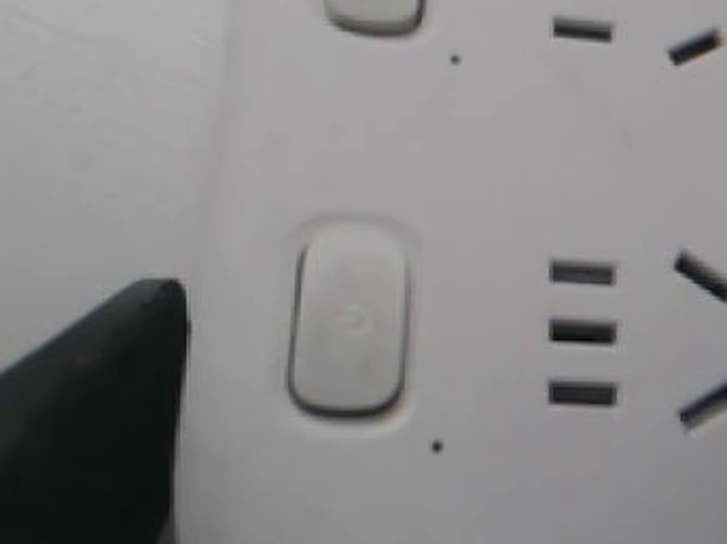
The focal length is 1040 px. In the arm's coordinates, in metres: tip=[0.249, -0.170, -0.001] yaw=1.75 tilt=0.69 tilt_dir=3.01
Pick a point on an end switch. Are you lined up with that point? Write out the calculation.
End switch: at (350, 318)
Going straight down, the gripper lands at: (519, 397)
Gap right in the image ≈ -0.021 m
Gap up in the image ≈ 0.007 m
Image right, in the arm's axes = (cos(yaw), sin(yaw)) = (cos(1.75), sin(1.75)) = (-0.178, 0.984)
Image up, in the arm's axes = (-sin(yaw), cos(yaw)) = (-0.984, -0.178)
Move = gap right × image right + gap up × image up = -0.021 × (-0.178, 0.984) + 0.007 × (-0.984, -0.178) = (-0.003, -0.022) m
New position = tip + move = (0.249, -0.170) + (-0.003, -0.022) = (0.246, -0.192) m
Length of the move = √((-0.003)² + (-0.022)²) = 0.022 m
Lined up (within 0.02 m)? 0.022 ≥ 0.02, so no
